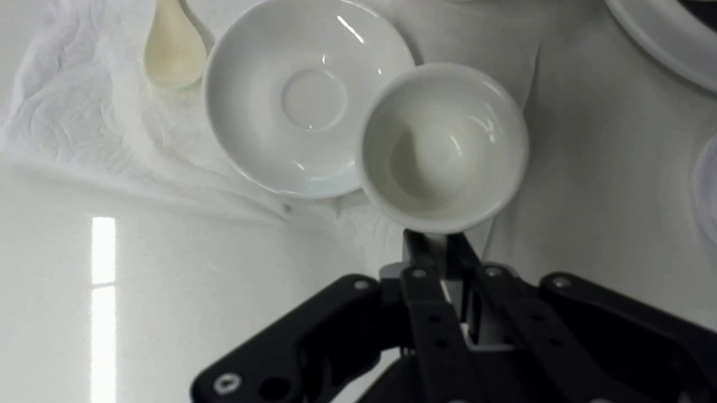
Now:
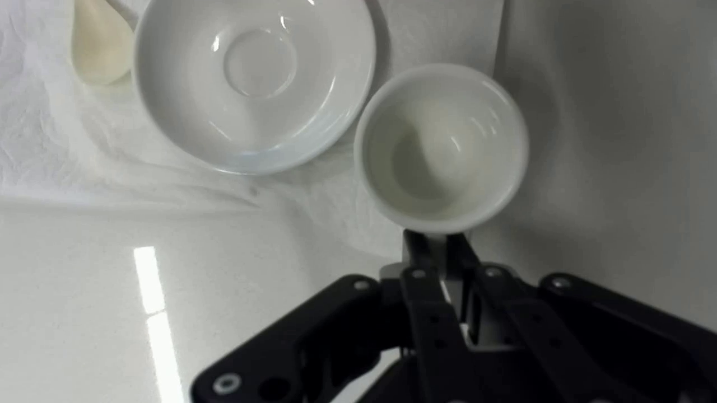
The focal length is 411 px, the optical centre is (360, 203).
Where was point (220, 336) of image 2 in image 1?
[235, 331]
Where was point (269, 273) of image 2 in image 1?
[289, 283]
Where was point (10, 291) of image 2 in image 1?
[43, 258]
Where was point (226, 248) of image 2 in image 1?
[254, 254]
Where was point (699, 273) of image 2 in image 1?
hidden
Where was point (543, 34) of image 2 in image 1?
[554, 123]
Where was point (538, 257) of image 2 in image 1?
hidden
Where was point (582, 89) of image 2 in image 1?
[576, 175]
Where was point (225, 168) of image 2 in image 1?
[271, 186]
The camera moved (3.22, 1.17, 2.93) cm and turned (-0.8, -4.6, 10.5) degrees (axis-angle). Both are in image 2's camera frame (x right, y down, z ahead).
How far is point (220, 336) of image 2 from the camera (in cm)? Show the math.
Same point in image 1: (235, 331)
Lens distortion: small
Without the rotation = (235, 331) rotated by (0.8, 4.6, -10.5) degrees = (295, 340)
Parallax in x = 295 - 220 = 75 px
Pixels from centre = 295 - 360 = -65 px
Depth = (focal length * move right - pixels from centre * move ahead) / parallax = (411 * 3.22 - (-65) * 2.93) / 75 = (1323.42 - (-190.45)) / 75 = 1513.87 / 75 = 20.2 cm
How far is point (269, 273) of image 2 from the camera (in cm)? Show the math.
Same point in image 1: (289, 283)
Lens distortion: small
Without the rotation = (289, 283) rotated by (0.8, 4.6, -10.5) degrees = (338, 285)
Parallax in x = 338 - 269 = 69 px
Pixels from centre = 338 - 360 = -22 px
Depth = (focal length * move right - pixels from centre * move ahead) / parallax = (411 * 3.22 - (-22) * 2.93) / 69 = (1323.42 - (-64.46)) / 69 = 1387.88 / 69 = 20.1 cm
